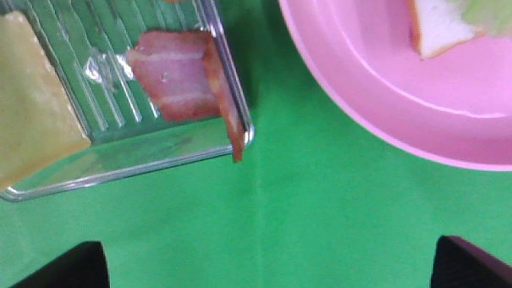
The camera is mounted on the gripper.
Measured against the claw, the bread at (x=438, y=28) lies right.
The bread at (x=438, y=28) lies at roughly 18.7 centimeters from the camera.
Relative to where the gripper currently aims, the slice at (x=42, y=132) lies 12.1 centimeters to the left and 0.5 centimeters up.
In the camera picture, the jaws need to travel toward the bread at (x=438, y=28) by going up.
